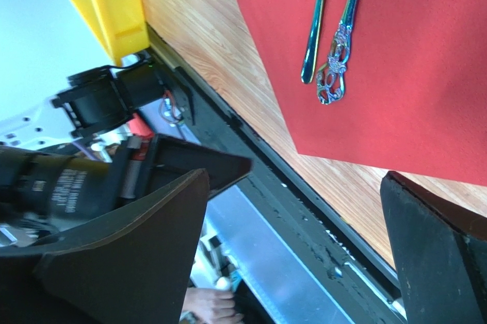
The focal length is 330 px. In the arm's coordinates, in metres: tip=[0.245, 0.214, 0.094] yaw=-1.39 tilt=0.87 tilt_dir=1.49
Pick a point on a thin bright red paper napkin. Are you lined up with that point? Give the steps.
Thin bright red paper napkin: at (434, 116)
Spot straight below the gripper: (401, 106)
Gap right in the picture ≈ 0.020 m
Gap up in the picture ≈ 0.003 m
Picture right, in the arm's axes = (cos(yaw), sin(yaw)) = (cos(-1.39), sin(-1.39)) = (0.180, -0.984)
Picture up, in the arm's axes = (-sin(yaw), cos(yaw)) = (0.984, 0.180)
Move = gap right × picture right + gap up × picture up = 0.020 × (0.180, -0.984) + 0.003 × (0.984, 0.180) = (0.007, -0.019) m
New position = tip + move = (0.245, 0.214) + (0.007, -0.019) = (0.252, 0.195) m
Distance to move = √(0.007² + (-0.019)²) = 0.02025 m
Lined up (within 0.02 m)? 0.02025 ≥ 0.02, so no
